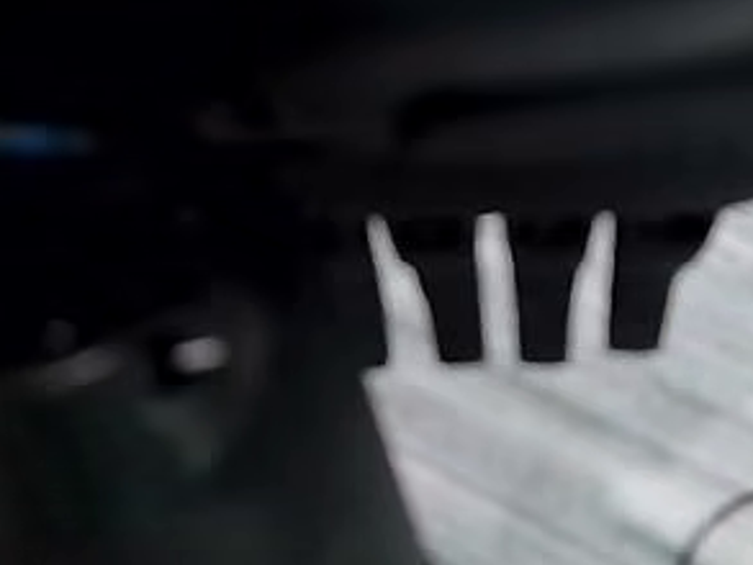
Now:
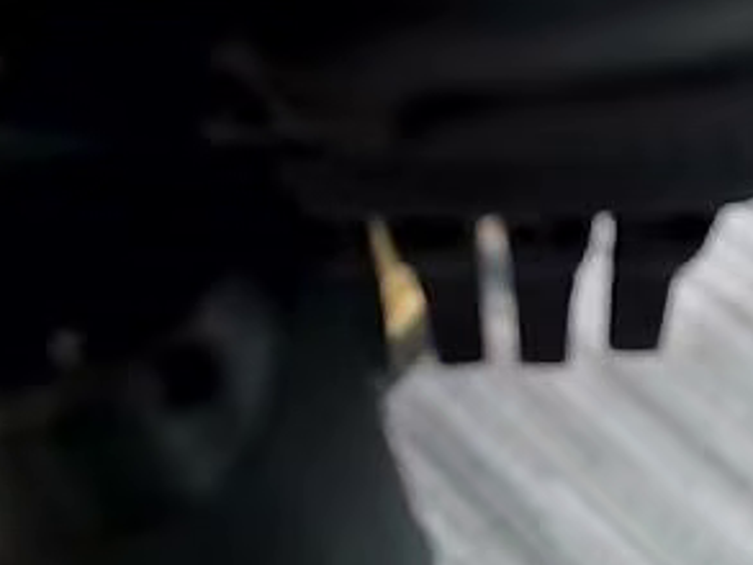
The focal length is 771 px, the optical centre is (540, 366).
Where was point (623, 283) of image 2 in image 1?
on the gripper
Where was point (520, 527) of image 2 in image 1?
hidden
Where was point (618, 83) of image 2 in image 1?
on the gripper
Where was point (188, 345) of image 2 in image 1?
on the gripper
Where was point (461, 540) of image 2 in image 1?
hidden
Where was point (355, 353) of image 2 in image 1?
on the gripper
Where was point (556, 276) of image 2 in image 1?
on the gripper
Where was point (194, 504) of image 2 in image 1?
on the gripper
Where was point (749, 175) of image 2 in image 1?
on the gripper
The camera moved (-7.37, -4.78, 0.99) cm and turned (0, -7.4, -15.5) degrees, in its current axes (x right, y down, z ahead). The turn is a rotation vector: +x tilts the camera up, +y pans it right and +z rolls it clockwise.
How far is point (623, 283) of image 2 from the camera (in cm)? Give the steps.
Match in image 1: it moves with the camera, so can't triangulate
Depth by eye: about 11.9 cm
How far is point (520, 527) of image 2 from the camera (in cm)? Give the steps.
Match in image 1: hidden, so can't triangulate
Depth by eye: about 58.1 cm
